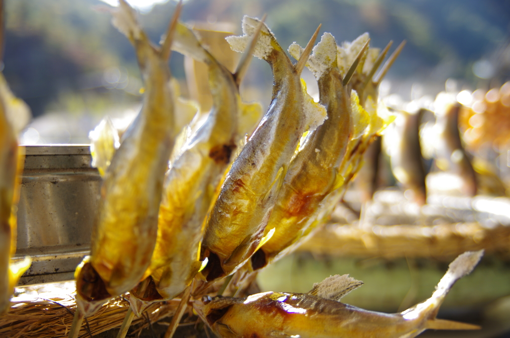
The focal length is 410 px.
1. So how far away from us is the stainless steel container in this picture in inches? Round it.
approximately 11 inches
